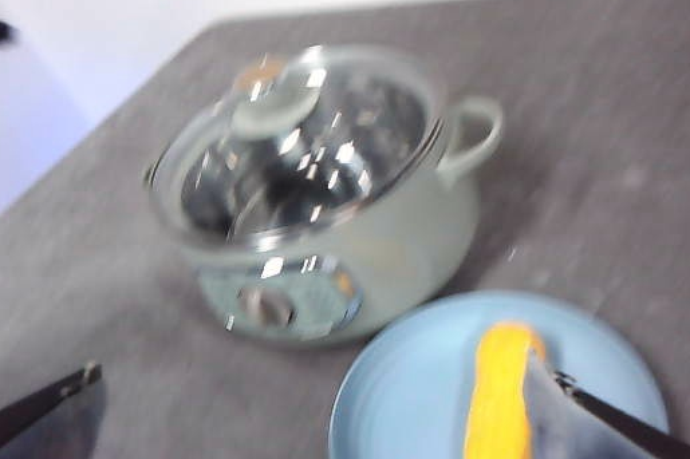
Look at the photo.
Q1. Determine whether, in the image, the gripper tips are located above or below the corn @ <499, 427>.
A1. Above.

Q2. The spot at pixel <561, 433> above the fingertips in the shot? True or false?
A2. False.

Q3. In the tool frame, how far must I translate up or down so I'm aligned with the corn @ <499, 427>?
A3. Down 0.144 m.

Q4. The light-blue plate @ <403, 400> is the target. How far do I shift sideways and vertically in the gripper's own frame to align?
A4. Right 0.059 m, then down 0.170 m.

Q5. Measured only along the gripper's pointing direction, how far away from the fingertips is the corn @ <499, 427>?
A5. 0.180 m.

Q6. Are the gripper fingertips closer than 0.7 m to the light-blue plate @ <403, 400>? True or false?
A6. True.

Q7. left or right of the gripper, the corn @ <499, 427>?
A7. Right.

